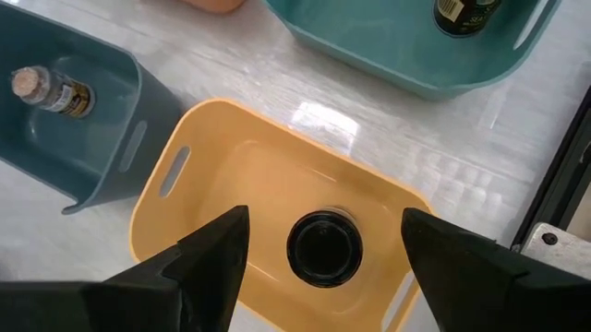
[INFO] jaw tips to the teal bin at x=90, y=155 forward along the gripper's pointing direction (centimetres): 21.7
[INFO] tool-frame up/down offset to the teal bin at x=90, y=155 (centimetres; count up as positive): -4.8
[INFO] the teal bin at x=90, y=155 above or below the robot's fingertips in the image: above
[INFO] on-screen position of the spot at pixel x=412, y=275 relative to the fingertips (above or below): below
